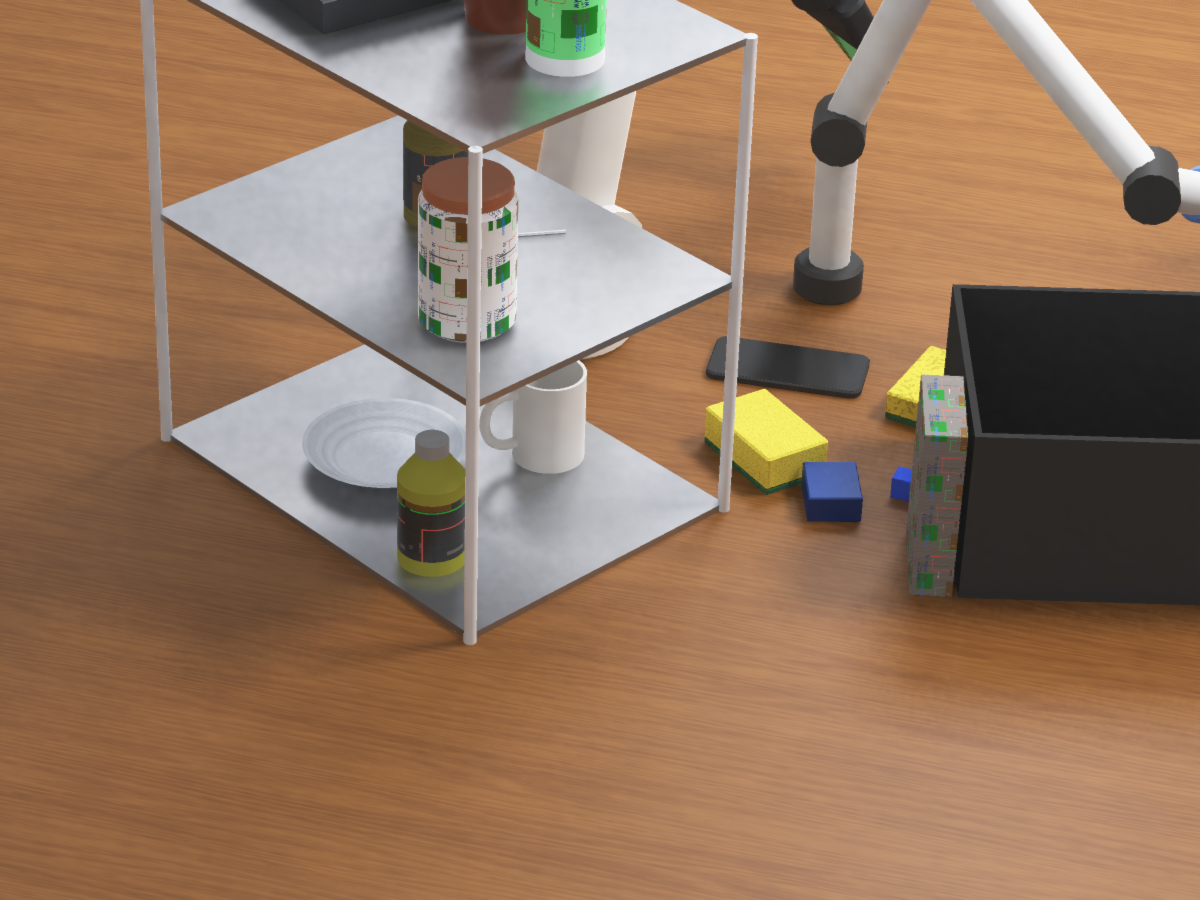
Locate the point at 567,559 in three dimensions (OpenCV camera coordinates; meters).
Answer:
(-0.029, 0.098, 3.076)

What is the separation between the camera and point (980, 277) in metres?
3.533

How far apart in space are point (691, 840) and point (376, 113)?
4.199 ft

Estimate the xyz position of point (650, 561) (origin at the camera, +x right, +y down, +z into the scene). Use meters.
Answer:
(0.045, 0.100, 3.089)

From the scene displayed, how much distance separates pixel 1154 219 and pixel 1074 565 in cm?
38.1

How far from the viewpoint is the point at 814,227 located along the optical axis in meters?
3.454

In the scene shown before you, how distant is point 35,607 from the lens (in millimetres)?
3003

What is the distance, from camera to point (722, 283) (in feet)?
9.920

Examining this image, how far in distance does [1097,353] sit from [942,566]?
0.306 meters

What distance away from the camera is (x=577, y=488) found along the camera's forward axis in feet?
10.407

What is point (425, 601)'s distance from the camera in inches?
118.73

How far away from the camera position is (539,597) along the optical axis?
3.026m

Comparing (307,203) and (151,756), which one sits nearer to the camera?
(151,756)

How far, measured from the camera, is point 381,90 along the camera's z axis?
2.798 metres

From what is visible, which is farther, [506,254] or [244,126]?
[244,126]

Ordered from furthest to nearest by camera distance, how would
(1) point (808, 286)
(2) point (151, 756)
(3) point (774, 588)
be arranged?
(1) point (808, 286) > (3) point (774, 588) > (2) point (151, 756)

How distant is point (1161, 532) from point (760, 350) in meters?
0.525
